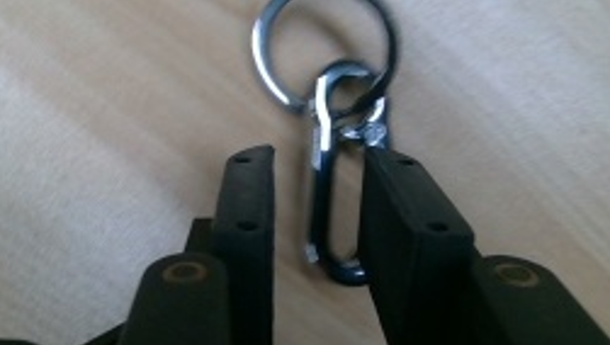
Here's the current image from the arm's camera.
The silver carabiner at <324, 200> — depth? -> Roughly 9.8 centimetres.
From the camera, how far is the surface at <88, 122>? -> Around 11.1 centimetres.
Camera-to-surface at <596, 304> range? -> Maybe 13.1 centimetres.
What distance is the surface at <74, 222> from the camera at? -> About 11.3 centimetres from the camera.
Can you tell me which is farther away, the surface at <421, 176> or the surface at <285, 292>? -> The surface at <285, 292> lies farther out.
